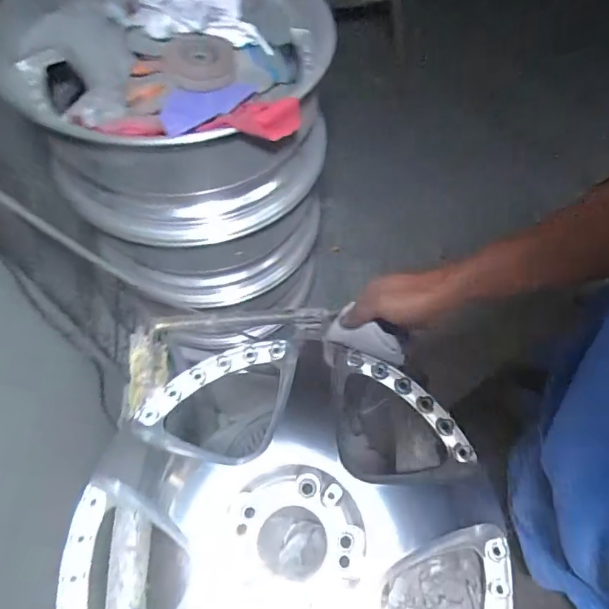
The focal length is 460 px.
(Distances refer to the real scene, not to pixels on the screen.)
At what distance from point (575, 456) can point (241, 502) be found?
0.349m

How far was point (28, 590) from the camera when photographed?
27.22 inches

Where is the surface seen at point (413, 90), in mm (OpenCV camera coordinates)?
(298, -588, 1218)

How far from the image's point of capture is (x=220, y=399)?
1.783 feet

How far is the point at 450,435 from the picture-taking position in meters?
0.514

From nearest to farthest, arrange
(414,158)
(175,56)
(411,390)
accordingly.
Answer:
(411,390)
(175,56)
(414,158)

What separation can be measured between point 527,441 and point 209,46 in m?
0.618

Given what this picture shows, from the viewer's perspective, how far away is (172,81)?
0.603 m

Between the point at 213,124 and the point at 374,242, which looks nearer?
the point at 213,124

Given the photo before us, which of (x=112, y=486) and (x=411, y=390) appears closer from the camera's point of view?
(x=112, y=486)

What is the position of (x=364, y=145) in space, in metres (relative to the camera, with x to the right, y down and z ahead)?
(0.193, -0.509, 1.441)

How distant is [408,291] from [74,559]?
407 millimetres

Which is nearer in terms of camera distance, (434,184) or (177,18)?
(177,18)

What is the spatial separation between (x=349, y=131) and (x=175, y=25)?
0.859 m

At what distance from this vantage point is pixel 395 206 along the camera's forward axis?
165.0 centimetres

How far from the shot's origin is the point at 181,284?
2.927 feet

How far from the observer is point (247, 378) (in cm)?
54.8

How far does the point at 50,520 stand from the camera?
74.0 cm

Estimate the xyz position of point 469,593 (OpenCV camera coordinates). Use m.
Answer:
(0.163, 0.283, 0.469)

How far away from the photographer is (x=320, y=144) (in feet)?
2.625

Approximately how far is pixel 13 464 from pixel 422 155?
1.332 m

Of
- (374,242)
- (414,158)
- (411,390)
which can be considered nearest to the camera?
(411,390)

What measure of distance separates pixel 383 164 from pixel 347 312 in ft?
3.817
